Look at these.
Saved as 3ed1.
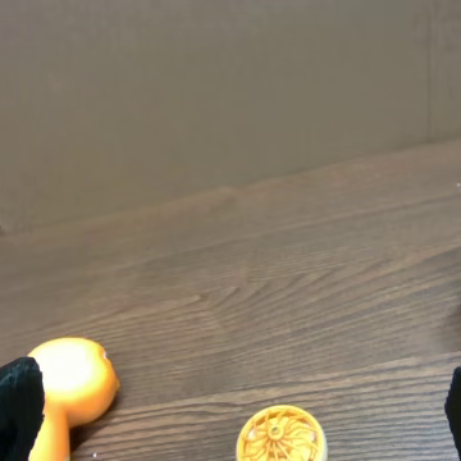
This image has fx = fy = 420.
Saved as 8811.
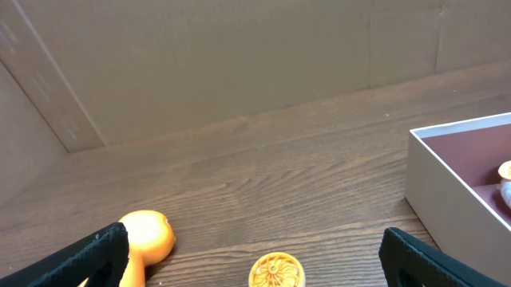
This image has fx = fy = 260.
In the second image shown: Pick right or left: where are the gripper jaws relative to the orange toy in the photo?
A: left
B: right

B: right

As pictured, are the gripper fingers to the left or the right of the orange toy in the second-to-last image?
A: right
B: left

A: right

